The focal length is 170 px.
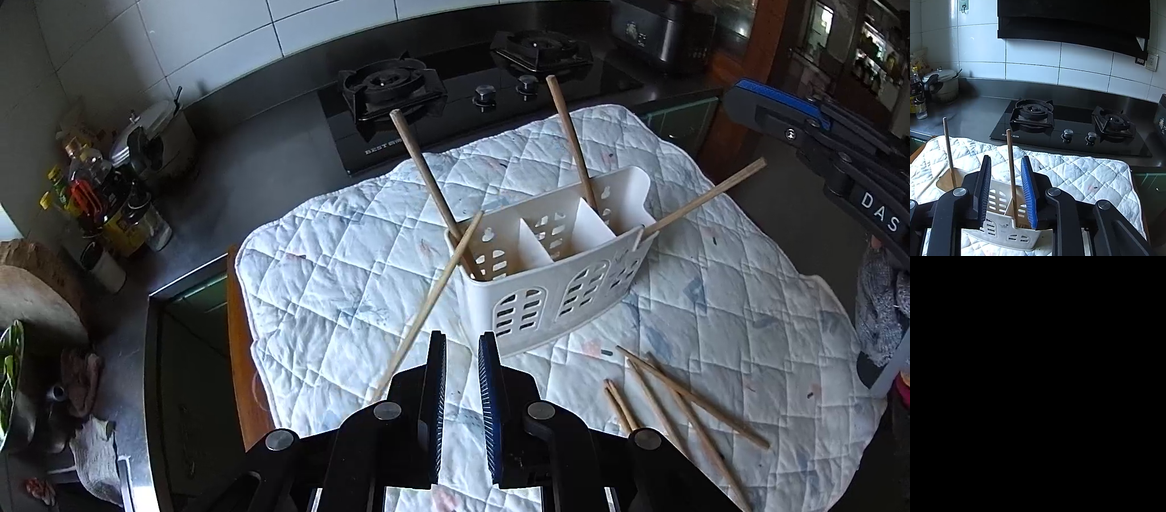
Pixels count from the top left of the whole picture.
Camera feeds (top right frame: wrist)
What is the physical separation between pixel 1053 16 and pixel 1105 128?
0.621m

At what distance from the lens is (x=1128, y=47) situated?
792mm

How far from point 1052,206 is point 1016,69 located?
3.289 ft

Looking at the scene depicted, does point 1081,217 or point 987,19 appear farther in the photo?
point 987,19

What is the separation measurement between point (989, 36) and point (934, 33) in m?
0.427

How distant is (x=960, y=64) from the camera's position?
0.984 m

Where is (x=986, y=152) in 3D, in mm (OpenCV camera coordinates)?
(-173, 85, 550)

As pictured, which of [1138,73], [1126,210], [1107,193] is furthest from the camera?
[1138,73]

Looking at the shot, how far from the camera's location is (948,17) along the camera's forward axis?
0.817 m

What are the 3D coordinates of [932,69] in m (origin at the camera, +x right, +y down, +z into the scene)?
(-0.751, -0.426, 0.983)

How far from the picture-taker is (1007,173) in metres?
0.476

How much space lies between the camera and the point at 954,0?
0.756m

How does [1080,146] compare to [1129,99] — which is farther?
[1129,99]

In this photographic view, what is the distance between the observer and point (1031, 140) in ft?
2.237

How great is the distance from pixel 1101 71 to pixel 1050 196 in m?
1.022

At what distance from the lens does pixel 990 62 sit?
3.192 feet

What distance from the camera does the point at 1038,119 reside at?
0.794 meters
